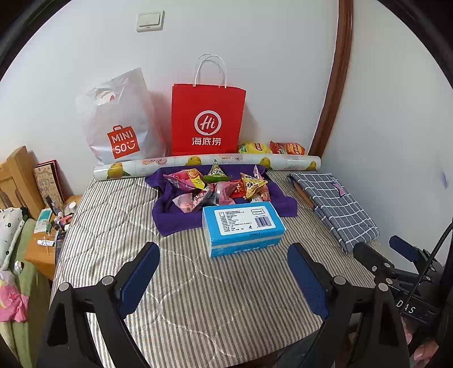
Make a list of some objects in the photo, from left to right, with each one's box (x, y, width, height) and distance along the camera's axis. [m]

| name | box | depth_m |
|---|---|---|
| white plastic bag | [76, 68, 90, 96] | 0.376 |
| white patterned roll | [94, 154, 227, 27] | 0.473 |
| red paper bag | [107, 125, 33, 34] | 0.445 |
| purple cloth | [146, 164, 151, 72] | 0.348 |
| colorful snack bag | [163, 168, 42, 24] | 0.429 |
| red paper bag | [171, 54, 75, 102] | 0.497 |
| colorful snack bag | [172, 185, 42, 28] | 0.402 |
| blue tissue pack | [202, 202, 84, 55] | 0.315 |
| colorful snack bag | [203, 159, 28, 24] | 0.445 |
| colorful snack bag | [209, 181, 28, 24] | 0.410 |
| colorful snack bag | [230, 179, 16, 19] | 0.471 |
| colorful snack bag | [238, 142, 34, 12] | 0.649 |
| yellow chip bag | [241, 173, 27, 26] | 0.430 |
| colorful snack bag | [253, 165, 18, 37] | 0.465 |
| colorful snack bag | [270, 141, 35, 14] | 0.705 |
| checkered fabric | [291, 172, 88, 81] | 0.468 |

